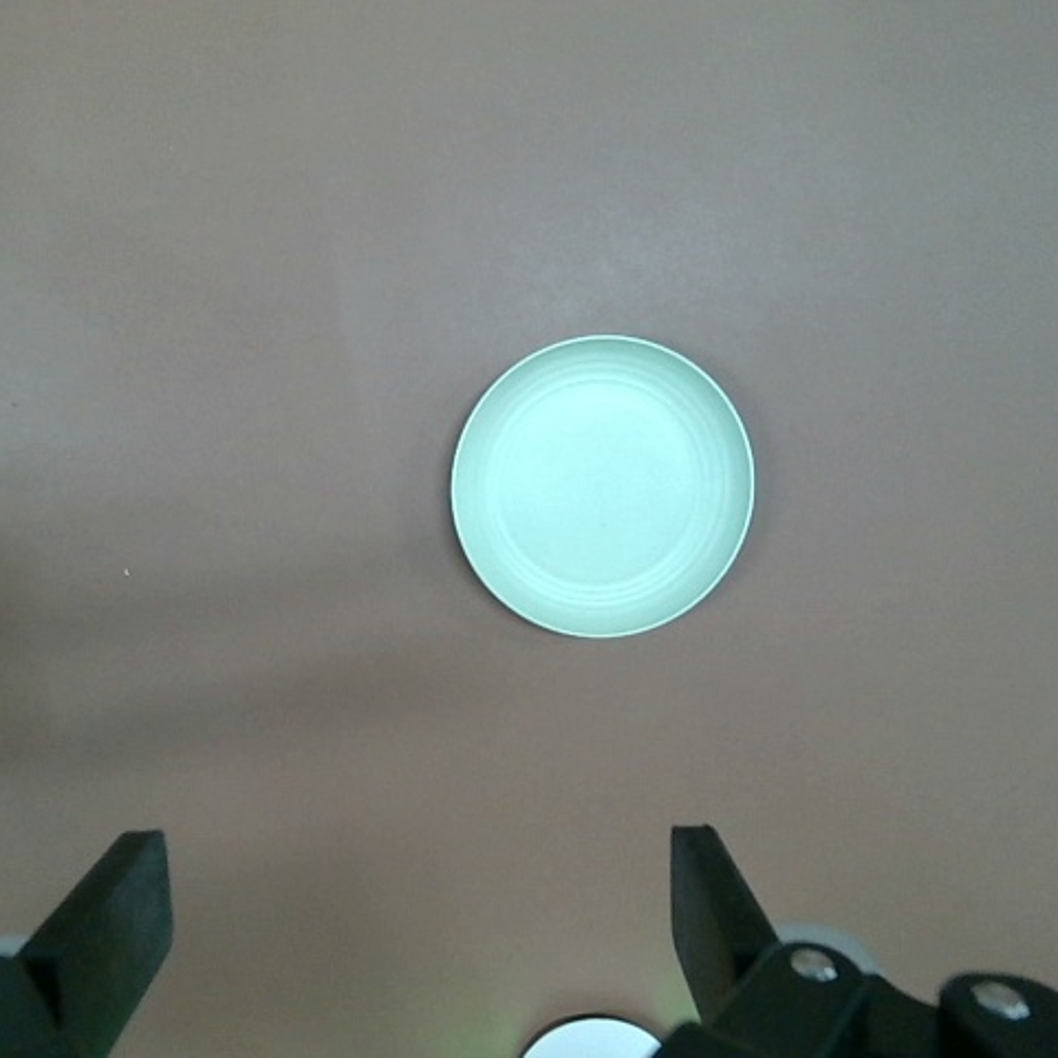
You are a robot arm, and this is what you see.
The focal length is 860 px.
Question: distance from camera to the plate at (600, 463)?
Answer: Somewhere near 647 millimetres.

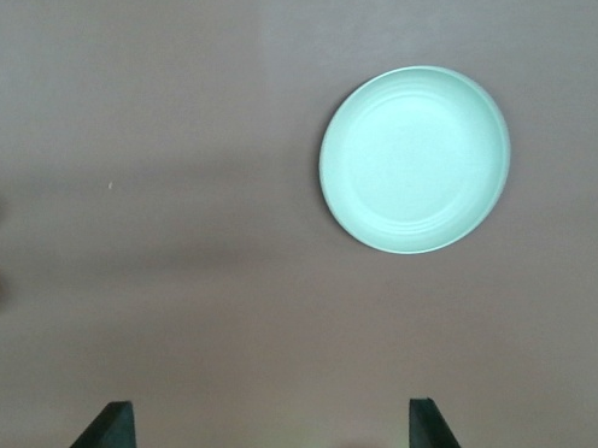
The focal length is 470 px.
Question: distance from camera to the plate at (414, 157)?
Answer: Somewhere near 573 millimetres.

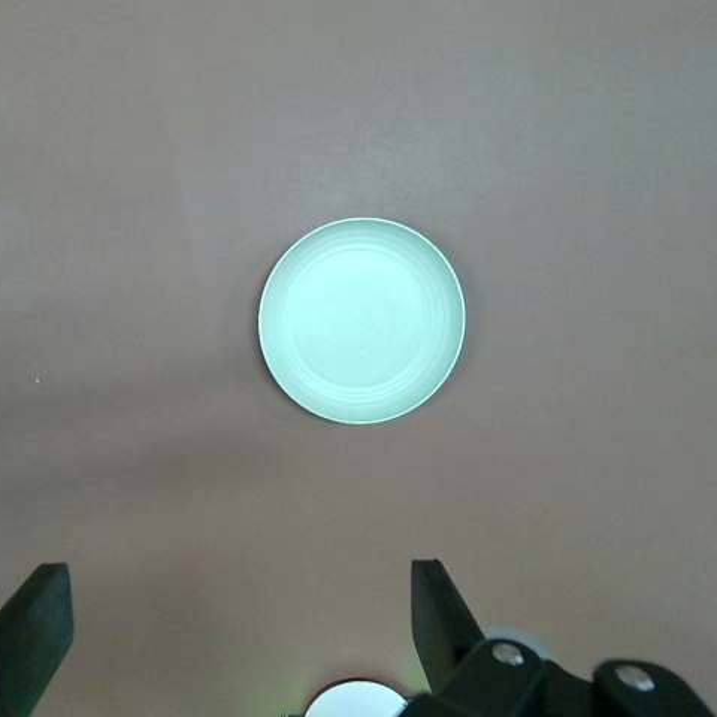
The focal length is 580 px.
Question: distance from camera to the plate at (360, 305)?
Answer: Somewhere near 643 millimetres.

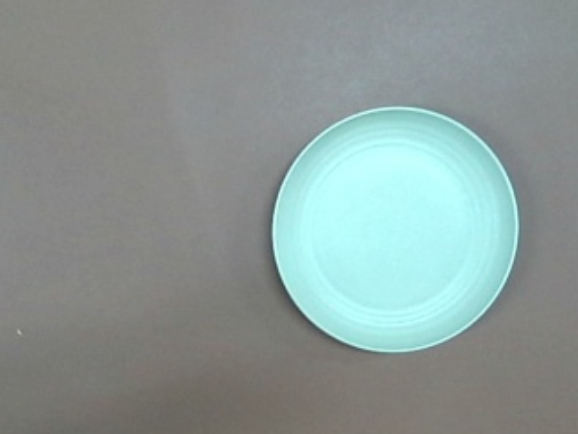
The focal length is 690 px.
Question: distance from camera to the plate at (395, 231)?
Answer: Somewhere near 649 millimetres.

